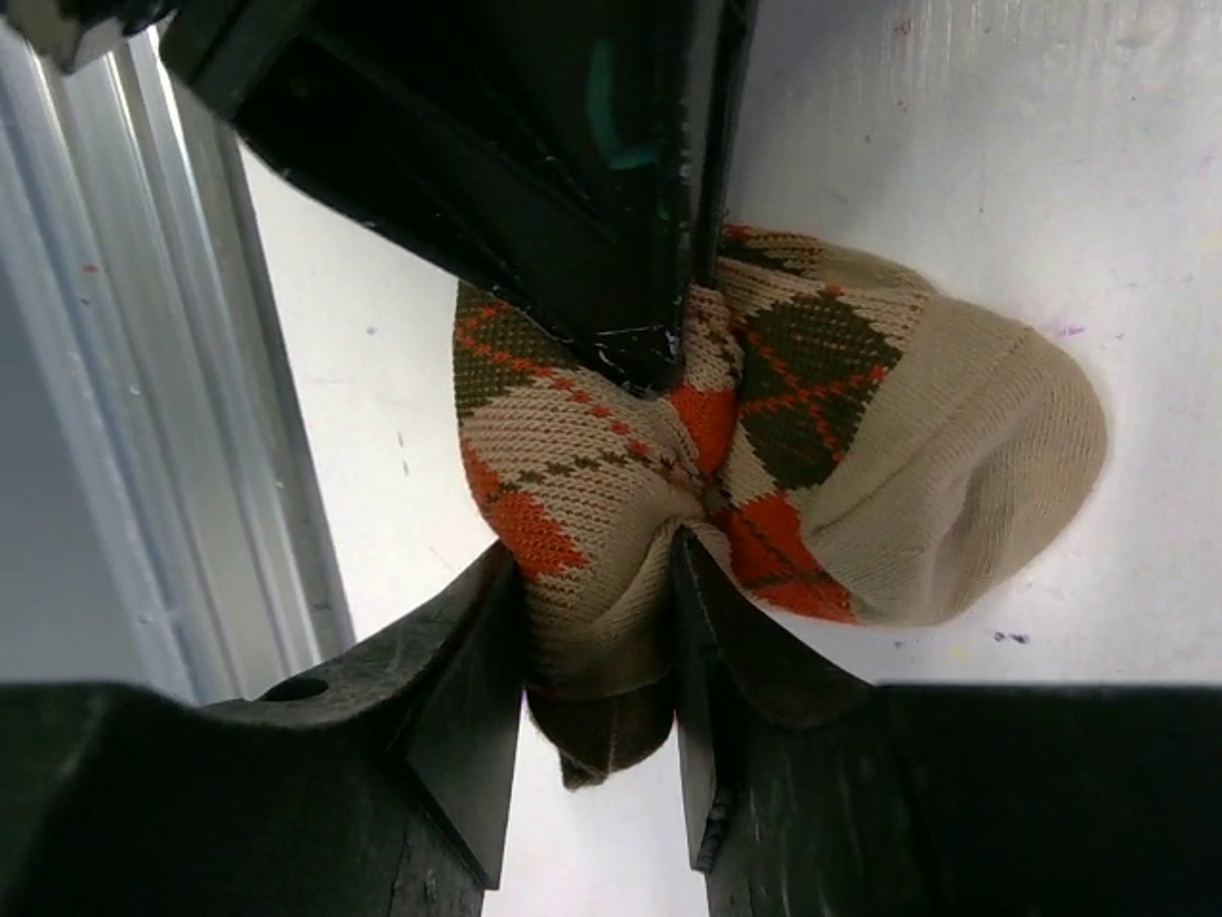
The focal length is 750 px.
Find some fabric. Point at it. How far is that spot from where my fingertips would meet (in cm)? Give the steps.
Where the fingertips would meet: pixel (599, 548), depth ≈ 14.9 cm
Fabric: pixel (871, 444), depth ≈ 12.1 cm
Ahead = object depth − fingertip depth = 12.1 − 14.9 = -2.8 cm
Right of the fingertips ≈ 4.5 cm
Down from the fingertips ≈ -2.0 cm
Straight-line distance = √(ahead² + right² + down²) = √((-2.8)² + 4.5² + (-2.0)²) = 5.7 cm
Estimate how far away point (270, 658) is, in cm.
25.1
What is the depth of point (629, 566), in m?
0.12
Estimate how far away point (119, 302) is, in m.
0.22
